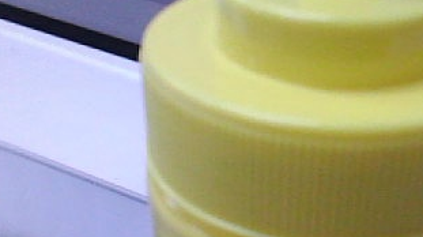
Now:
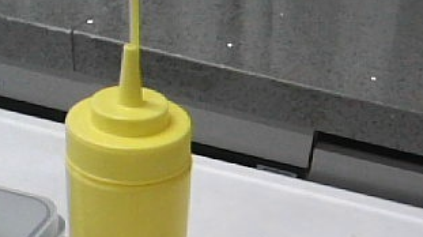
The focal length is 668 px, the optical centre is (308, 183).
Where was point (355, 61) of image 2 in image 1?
out of view
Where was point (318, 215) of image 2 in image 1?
out of view
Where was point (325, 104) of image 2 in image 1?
out of view
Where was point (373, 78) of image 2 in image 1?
out of view
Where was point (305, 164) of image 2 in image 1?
out of view
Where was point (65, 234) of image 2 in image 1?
out of view
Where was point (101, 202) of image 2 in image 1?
out of view
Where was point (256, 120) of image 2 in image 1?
out of view
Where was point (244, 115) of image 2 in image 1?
out of view
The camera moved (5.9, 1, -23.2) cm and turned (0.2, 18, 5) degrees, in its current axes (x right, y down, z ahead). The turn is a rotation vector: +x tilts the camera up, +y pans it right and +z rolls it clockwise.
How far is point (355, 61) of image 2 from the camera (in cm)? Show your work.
In image 1: out of view, so can't triangulate
Depth by eye ~ 62.7 cm
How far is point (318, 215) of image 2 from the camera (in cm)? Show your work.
In image 1: out of view, so can't triangulate
Depth by eye ~ 57.4 cm
